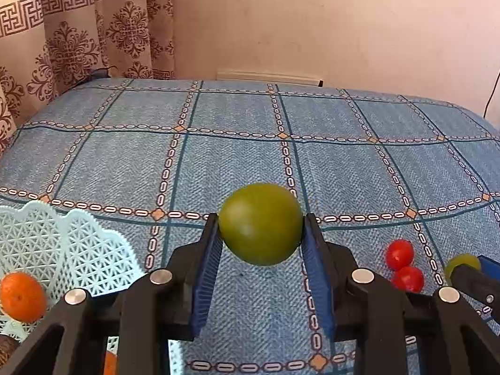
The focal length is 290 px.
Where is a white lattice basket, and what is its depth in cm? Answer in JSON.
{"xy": [68, 252], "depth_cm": 17.2}
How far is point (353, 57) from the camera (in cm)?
103.5
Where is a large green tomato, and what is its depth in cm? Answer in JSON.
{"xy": [261, 218], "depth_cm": 10.3}
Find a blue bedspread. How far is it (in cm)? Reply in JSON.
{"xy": [151, 157], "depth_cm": 29.8}
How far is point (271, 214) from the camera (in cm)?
10.4
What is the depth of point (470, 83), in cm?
105.8
